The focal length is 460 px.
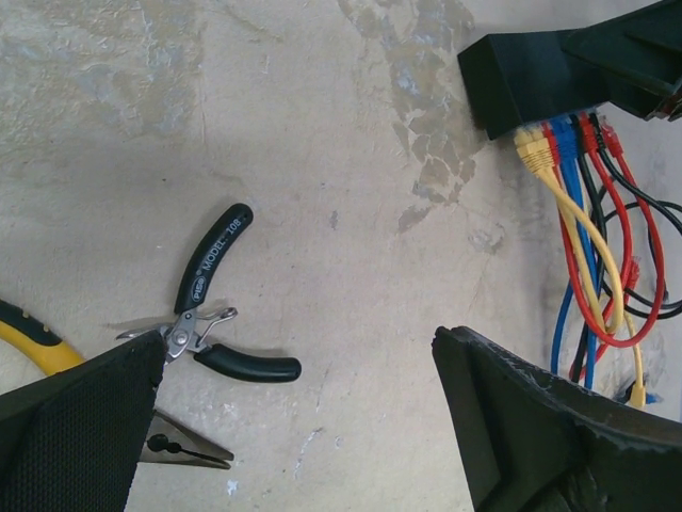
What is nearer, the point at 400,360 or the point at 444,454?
the point at 400,360

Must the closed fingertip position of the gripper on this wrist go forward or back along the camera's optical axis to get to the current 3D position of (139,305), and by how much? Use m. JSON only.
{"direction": "forward", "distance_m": 0.060}

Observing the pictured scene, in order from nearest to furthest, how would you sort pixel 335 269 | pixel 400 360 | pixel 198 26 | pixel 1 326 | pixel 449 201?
pixel 1 326
pixel 198 26
pixel 335 269
pixel 400 360
pixel 449 201

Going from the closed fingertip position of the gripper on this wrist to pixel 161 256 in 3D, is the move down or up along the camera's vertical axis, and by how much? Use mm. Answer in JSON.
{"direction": "up", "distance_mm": 25}

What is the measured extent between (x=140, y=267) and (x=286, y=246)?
0.254 ft

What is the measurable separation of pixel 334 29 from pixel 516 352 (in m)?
0.30

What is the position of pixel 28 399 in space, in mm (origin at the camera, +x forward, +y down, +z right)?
(85, 27, -59)

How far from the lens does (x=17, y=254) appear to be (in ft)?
0.59

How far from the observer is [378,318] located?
298mm

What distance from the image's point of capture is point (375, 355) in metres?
0.30

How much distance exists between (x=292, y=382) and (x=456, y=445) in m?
0.17

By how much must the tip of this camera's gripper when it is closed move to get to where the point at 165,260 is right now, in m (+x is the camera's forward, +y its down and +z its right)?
(0.066, -0.023, -0.072)

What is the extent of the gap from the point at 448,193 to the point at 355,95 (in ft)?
0.34

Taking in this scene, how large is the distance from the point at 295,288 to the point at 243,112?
9.8 centimetres

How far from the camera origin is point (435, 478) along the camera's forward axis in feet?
1.12

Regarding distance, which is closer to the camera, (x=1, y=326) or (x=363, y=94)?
(x=1, y=326)

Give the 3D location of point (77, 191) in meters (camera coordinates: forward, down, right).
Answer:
(0.190, -0.027, -0.111)

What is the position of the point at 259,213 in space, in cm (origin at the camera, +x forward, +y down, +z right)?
(24.2, -2.2, -4.3)

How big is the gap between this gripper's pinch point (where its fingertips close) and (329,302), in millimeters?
125

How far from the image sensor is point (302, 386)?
265mm

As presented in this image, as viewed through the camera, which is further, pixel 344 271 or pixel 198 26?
pixel 344 271

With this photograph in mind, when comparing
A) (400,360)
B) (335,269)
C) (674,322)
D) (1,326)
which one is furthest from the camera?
(674,322)

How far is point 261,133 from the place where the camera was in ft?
0.79

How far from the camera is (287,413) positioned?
0.852ft

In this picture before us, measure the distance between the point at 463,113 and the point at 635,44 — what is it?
117mm

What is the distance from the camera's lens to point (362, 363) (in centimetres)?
29.2

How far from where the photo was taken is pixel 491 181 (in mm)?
363
